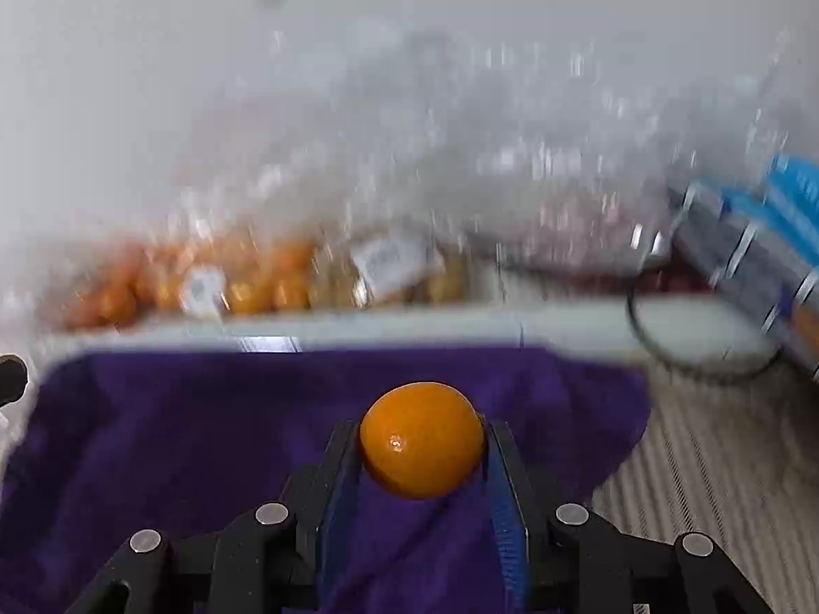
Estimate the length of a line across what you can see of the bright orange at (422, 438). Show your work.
Real size ≈ 3.2 cm
Edge pixels: (411, 384), (434, 497)
Size in pixels = √((434 - 411)² + (497 - 384)²) = 115 px
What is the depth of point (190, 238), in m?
0.341
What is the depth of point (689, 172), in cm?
23.5
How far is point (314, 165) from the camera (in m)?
0.313
